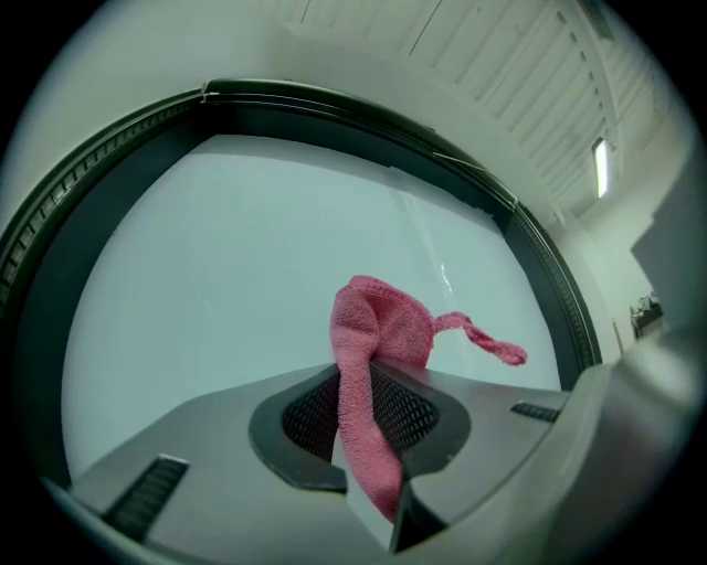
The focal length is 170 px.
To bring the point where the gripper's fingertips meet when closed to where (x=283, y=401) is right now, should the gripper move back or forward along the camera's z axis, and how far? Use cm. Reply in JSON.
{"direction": "back", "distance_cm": 5.4}

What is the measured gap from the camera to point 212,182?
15.4cm

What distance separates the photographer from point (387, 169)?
326 millimetres

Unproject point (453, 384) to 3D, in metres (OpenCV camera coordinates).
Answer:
(0.044, 0.047, 0.061)

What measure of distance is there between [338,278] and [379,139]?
0.316 meters

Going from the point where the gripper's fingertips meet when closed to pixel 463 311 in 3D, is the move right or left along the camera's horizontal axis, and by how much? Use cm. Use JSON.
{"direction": "right", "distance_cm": 12.3}

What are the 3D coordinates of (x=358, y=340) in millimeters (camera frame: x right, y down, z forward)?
(2, 40, 107)

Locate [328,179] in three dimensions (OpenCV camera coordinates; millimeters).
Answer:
(-41, -152, 227)

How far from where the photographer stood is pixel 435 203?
0.319 m

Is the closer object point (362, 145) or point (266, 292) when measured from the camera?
point (266, 292)

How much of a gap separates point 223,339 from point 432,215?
1.107ft

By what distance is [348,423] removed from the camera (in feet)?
0.293

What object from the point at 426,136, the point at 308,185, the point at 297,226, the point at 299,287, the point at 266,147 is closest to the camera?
the point at 299,287

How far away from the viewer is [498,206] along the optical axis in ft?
1.381

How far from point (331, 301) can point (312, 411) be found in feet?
0.264

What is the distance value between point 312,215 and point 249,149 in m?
0.206

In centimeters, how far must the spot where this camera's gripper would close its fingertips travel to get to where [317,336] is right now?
3.8

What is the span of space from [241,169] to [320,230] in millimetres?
161

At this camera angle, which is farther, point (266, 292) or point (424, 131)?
point (424, 131)

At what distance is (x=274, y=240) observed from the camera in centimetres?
14.4

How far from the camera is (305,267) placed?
0.462 ft

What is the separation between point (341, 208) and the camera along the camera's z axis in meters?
0.200

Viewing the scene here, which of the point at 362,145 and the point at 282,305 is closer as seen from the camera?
the point at 282,305

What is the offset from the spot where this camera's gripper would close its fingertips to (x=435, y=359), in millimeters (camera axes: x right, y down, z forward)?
(66, 20, 27)

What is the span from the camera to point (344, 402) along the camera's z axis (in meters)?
0.094

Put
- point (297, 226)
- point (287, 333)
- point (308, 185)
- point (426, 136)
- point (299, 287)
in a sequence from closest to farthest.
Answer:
point (287, 333) < point (299, 287) < point (297, 226) < point (308, 185) < point (426, 136)

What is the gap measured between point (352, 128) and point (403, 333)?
360mm
